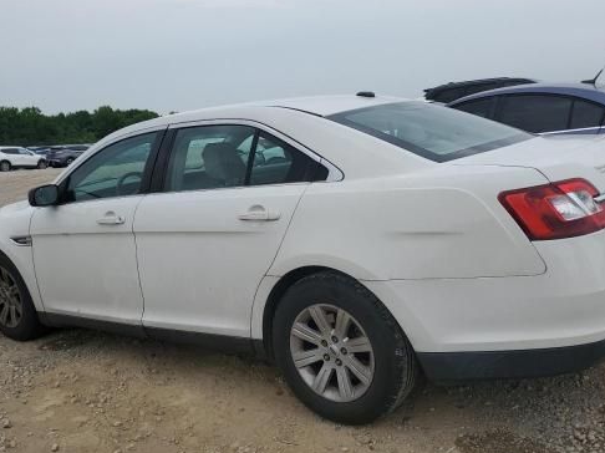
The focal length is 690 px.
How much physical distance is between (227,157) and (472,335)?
1.61 m

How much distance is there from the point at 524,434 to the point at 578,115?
4266 mm

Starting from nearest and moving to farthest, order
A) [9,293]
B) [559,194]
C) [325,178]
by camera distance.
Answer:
1. [559,194]
2. [325,178]
3. [9,293]

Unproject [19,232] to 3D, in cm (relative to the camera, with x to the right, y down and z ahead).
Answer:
(-191, 4, 466)

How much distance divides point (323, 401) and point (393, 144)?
4.08 feet

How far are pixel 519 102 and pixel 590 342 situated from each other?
15.5 ft

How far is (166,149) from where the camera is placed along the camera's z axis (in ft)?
13.1

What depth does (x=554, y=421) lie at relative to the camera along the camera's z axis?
3.16 metres

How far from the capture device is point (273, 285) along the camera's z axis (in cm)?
331

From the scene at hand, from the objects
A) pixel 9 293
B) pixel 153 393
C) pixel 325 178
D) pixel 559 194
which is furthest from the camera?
pixel 9 293

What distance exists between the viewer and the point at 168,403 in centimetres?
374

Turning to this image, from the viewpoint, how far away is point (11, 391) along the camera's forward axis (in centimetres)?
409

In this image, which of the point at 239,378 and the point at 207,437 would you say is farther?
the point at 239,378

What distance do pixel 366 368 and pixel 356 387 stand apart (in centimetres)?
13

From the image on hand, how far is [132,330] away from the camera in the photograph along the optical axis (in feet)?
13.4

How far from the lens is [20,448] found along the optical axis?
337 cm

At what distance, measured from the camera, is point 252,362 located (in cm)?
416

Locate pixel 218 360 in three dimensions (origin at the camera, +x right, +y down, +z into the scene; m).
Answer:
(-0.52, 0.83, 4.26)

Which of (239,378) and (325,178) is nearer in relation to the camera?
(325,178)

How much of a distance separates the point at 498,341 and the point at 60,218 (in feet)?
9.41

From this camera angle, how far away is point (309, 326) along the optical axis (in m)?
3.25

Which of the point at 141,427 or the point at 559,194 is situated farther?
the point at 141,427

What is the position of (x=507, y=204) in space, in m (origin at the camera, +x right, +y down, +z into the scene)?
(0.79, -0.08, 2.70)
